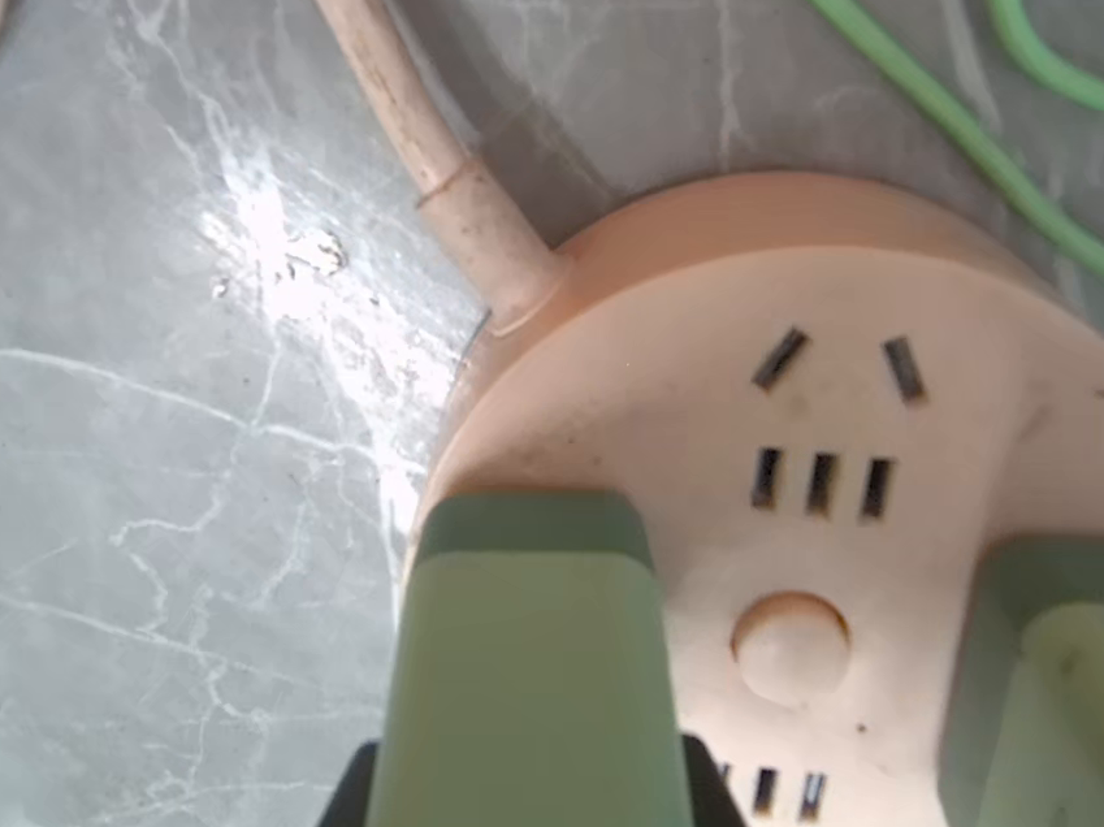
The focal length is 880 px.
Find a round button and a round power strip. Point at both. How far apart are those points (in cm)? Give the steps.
Round button: pixel (792, 630), depth ≈ 10.5 cm
Round power strip: pixel (792, 359), depth ≈ 9.8 cm
Gap across the image ≈ 3.1 cm
Depth gap = 10.5 - 9.8 = 0.7 cm
Straight-line distance = √(gap across the image² + depth gap²) = √(3.1² + 0.7²) = 3.2 cm
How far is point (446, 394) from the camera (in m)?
0.14
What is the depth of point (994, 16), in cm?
10.4
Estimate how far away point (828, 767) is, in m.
0.11
